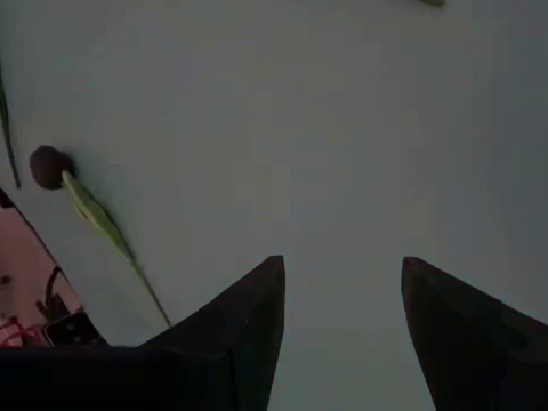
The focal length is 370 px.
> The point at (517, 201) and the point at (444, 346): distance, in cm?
10.4 cm
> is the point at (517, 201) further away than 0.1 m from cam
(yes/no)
Yes
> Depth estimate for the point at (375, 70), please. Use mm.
178 mm
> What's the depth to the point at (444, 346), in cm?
7.6 cm
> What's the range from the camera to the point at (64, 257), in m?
0.459 m
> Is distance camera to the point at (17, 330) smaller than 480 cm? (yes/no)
Yes
